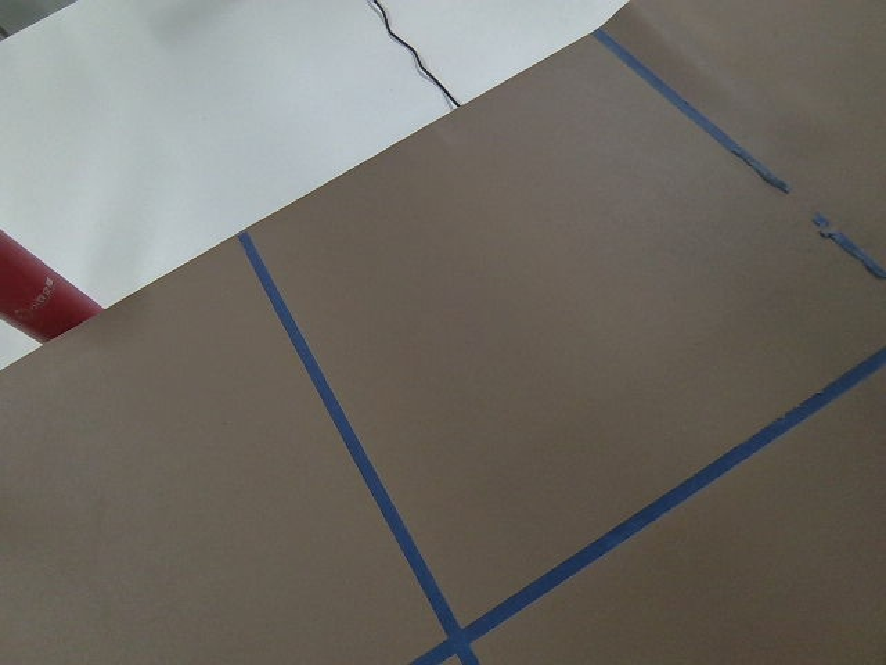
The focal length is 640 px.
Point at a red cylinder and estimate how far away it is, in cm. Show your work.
Location: (42, 304)
Edges: (10, 323), (51, 270)
Size in the image = √((51 − 10)² + (323 − 270)²) = 67 px
Actual size ≈ 5.9 cm
Distance from the camera = focal length × actual size / size in the image = 640 × 5.9 / 67 = 56.4 cm
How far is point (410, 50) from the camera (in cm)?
82.5
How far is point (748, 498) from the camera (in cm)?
42.6
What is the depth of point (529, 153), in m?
0.59
